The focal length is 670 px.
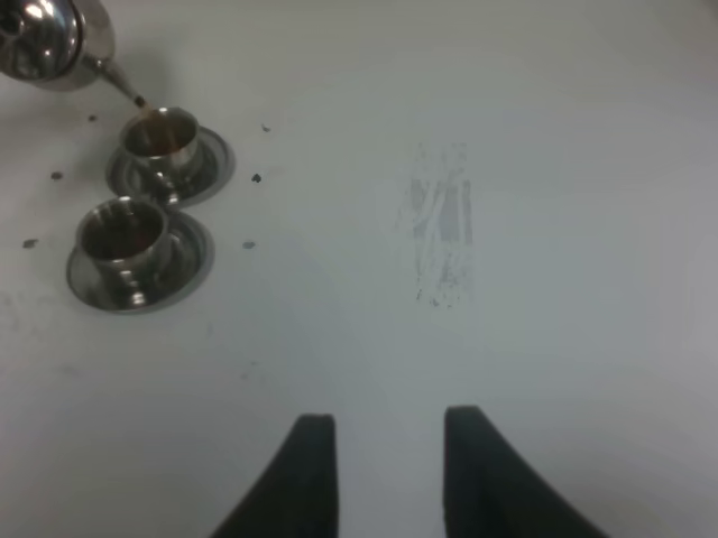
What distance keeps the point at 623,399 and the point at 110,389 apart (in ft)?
1.001

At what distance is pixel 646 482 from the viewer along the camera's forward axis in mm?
364

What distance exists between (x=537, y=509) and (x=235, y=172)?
48.1 cm

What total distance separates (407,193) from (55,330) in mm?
264

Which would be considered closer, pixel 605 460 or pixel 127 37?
pixel 605 460

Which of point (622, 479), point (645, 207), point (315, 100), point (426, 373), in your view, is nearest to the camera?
point (622, 479)

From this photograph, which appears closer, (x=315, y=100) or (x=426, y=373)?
(x=426, y=373)

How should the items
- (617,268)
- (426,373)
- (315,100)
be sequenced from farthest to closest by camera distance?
(315,100)
(617,268)
(426,373)

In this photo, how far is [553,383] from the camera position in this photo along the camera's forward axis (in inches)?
15.89

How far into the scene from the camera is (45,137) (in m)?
0.573

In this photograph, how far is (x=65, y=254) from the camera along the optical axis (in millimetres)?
487

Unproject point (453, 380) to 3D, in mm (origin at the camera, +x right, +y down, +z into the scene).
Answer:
(59, 65, 408)

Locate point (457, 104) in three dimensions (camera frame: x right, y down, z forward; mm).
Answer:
(86, -144, 578)

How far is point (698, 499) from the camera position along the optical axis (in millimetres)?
357

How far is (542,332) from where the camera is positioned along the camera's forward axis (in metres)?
0.428

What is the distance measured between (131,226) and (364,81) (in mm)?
256

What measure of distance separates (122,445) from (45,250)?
0.579 ft

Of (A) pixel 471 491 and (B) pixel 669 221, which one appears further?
(B) pixel 669 221

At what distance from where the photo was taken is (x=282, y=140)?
560 millimetres

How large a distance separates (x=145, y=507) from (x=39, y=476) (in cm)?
6.6

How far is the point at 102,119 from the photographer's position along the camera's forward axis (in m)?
0.586

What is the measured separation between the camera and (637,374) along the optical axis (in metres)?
0.406

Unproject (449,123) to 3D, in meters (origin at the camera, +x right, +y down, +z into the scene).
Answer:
(0.077, -0.125, 0.564)
